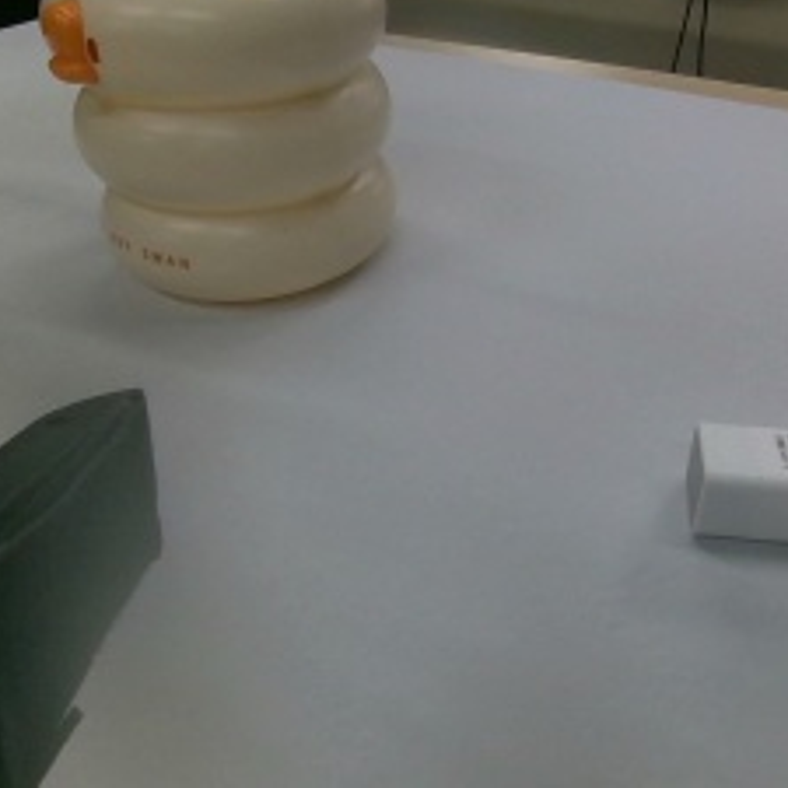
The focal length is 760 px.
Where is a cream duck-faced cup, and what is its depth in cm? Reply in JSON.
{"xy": [211, 40], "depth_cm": 19.7}
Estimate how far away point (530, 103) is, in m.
0.40
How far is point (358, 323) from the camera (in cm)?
24.1
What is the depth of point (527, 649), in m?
0.15
